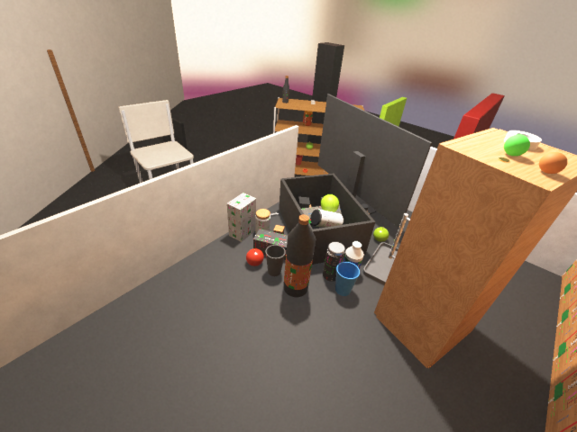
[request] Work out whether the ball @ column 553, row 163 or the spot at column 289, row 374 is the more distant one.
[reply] the spot at column 289, row 374
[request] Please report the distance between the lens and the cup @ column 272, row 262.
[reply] 105.4 cm
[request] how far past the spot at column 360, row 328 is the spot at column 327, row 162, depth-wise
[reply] 64.2 cm
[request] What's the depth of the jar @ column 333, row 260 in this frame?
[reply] 103.9 cm
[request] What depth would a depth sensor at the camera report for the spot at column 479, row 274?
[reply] 65.5 cm
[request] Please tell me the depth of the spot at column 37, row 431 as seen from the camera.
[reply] 68.9 cm
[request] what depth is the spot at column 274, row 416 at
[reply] 74.5 cm
